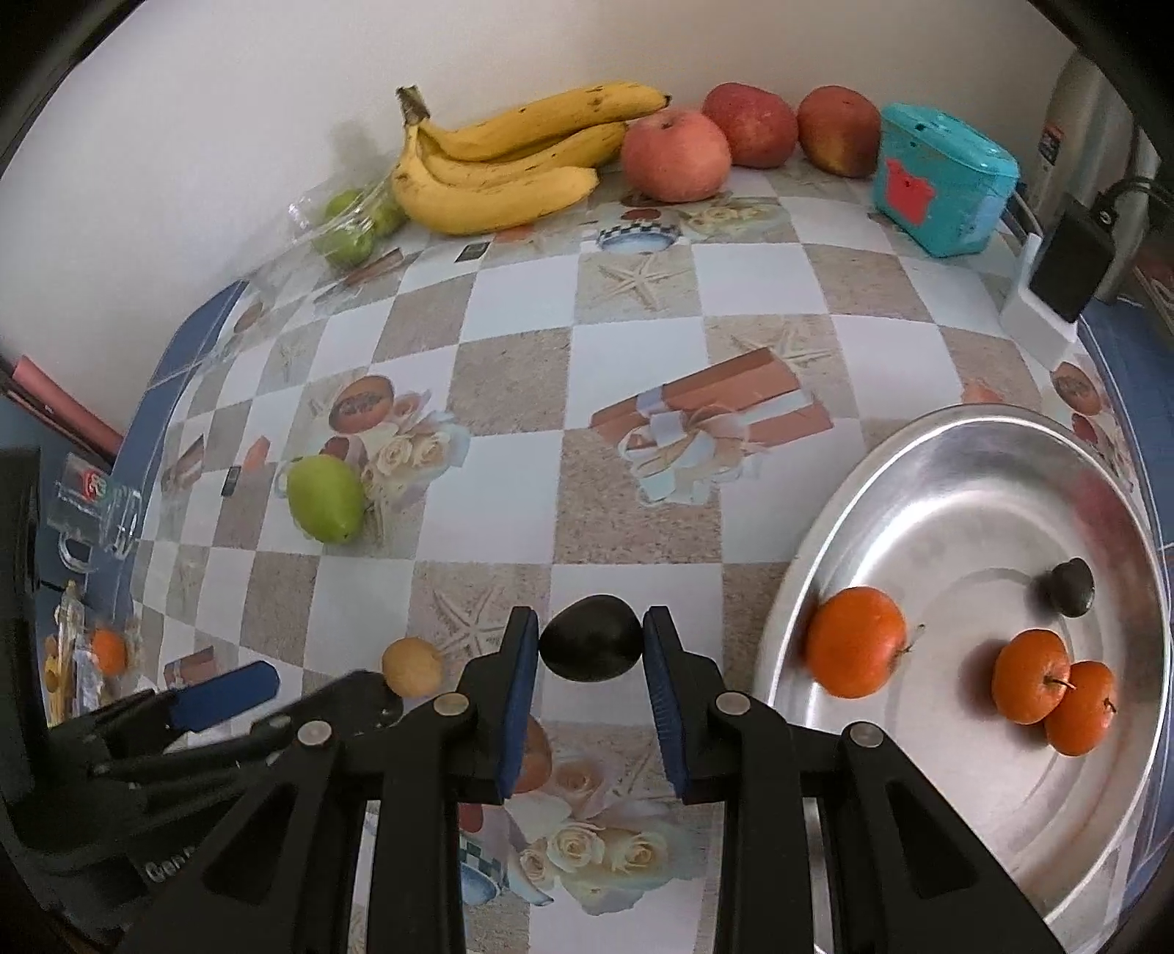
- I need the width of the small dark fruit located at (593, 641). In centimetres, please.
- 2.9 centimetres.
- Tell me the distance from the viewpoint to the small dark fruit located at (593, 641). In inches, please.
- 4.6 inches.
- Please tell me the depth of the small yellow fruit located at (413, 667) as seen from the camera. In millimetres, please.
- 155 millimetres.
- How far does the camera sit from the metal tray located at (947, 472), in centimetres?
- 13.4 centimetres.
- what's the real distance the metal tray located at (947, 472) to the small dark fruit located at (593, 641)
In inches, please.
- 5.9 inches.
